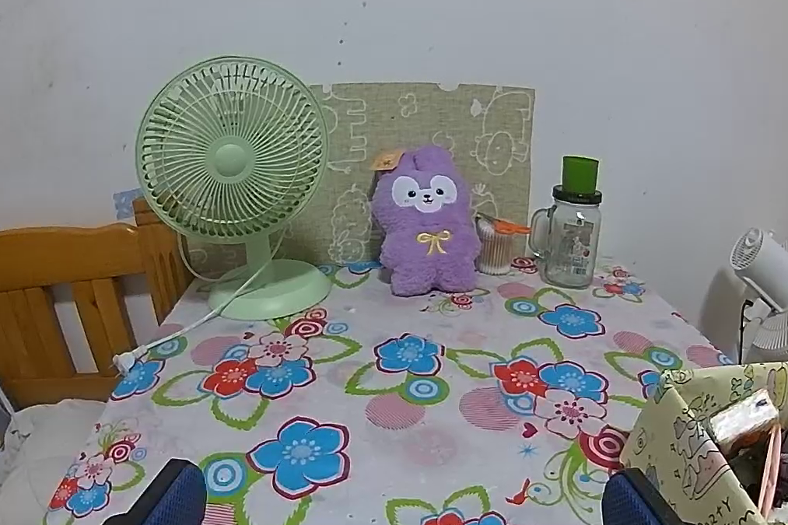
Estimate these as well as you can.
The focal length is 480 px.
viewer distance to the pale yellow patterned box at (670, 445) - 26.7 cm
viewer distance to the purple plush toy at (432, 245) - 62.8 cm
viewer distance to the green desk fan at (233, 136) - 44.9 cm
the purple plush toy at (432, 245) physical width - 12.3 cm
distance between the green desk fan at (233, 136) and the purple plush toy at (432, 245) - 29.5 cm
